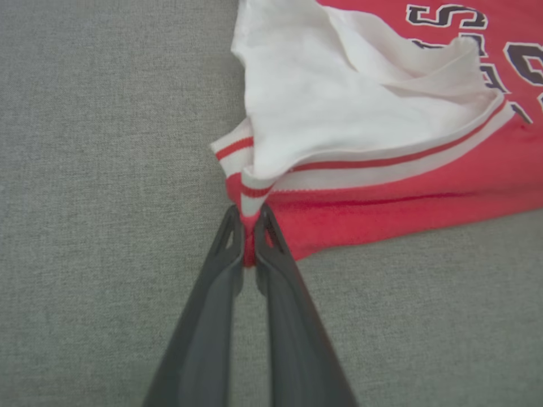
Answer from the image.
Estimate the distance from the camera to the spot at x=180, y=106.

5.9 inches

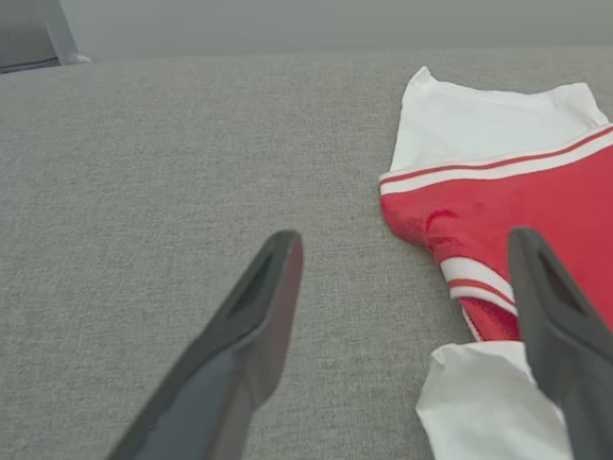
Estimate the distance from the camera to the spot at x=415, y=316.

8.6 inches

